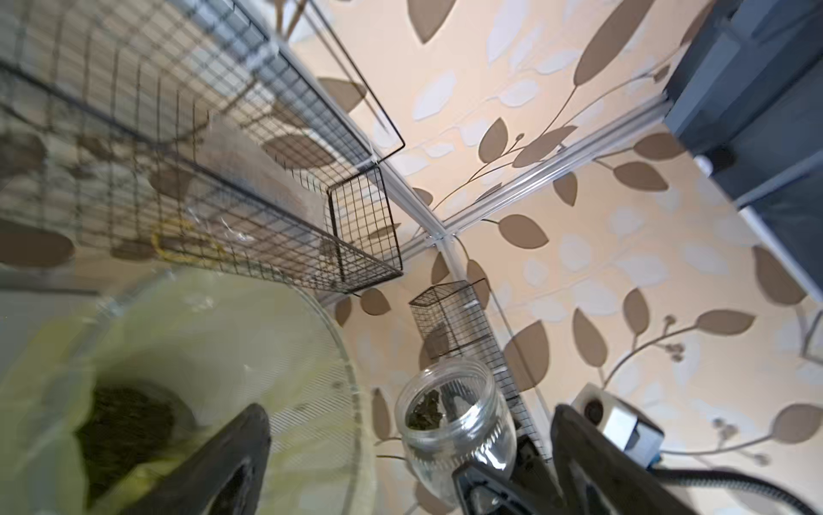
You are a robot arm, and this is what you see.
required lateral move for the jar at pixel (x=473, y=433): right
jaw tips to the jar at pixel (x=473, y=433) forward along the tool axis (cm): 5.9
